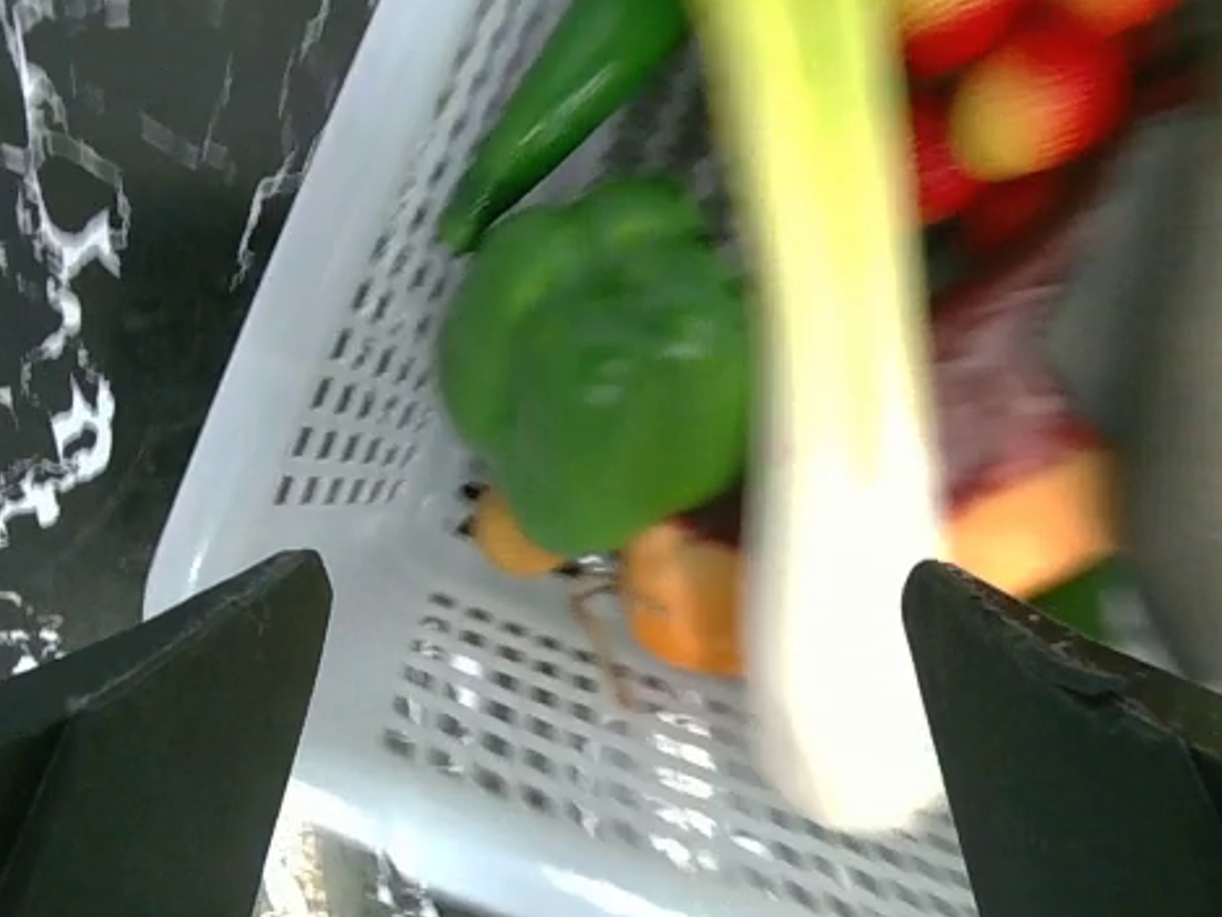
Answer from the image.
Q1. Would you mind estimating how wide the green pepper located at x=592, y=332 is (cm)? No need to be exact.
A1. About 8 centimeters across.

Q2. How far does the camera sit from the white basket located at x=472, y=754 (cm)? No need to be exact.
A2. Looks like 20 centimeters.

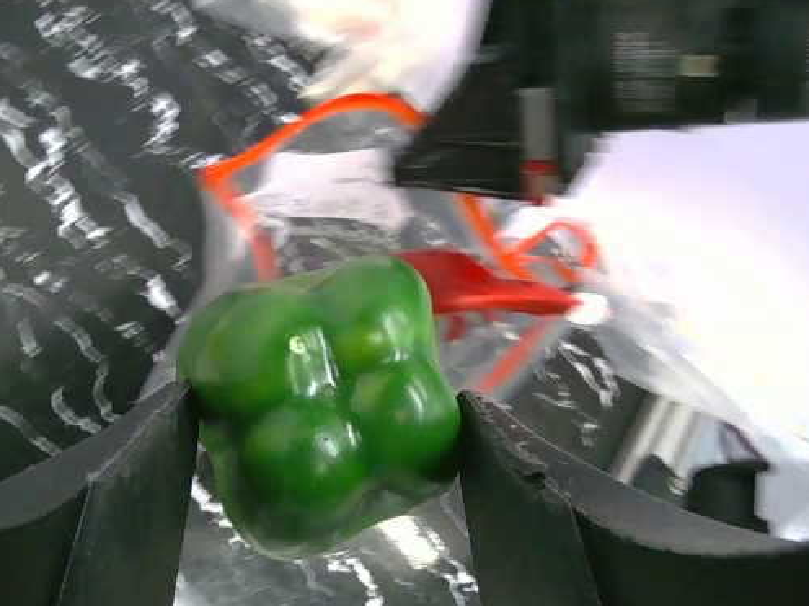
Q3. How far does the camera sit from the green pepper located at x=330, y=411 (cm)? No need to be exact.
A3. Looks like 12 centimeters.

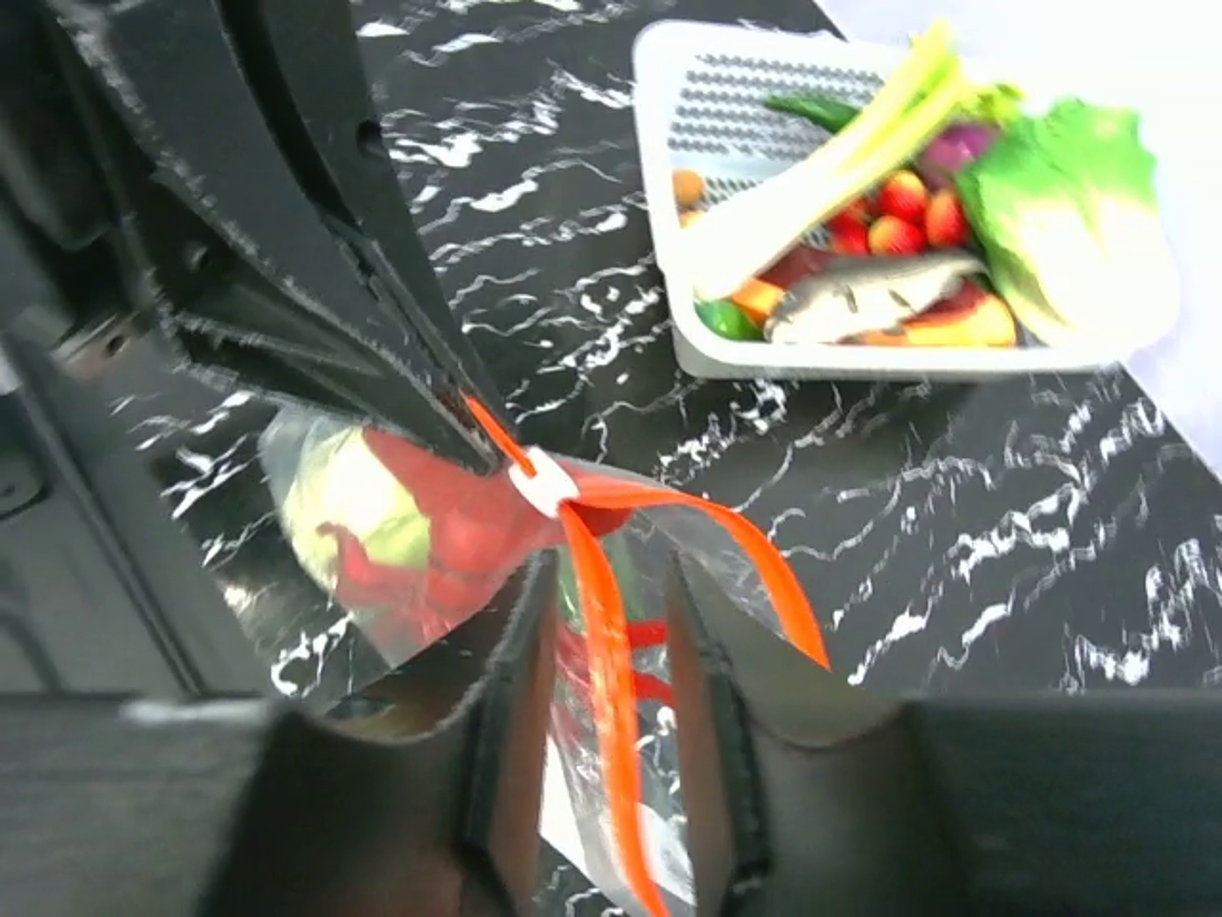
Q4. How far does the camera sit from the cabbage located at x=1058, y=199 (cm)? No need to be exact.
A4. Looks like 48 centimeters.

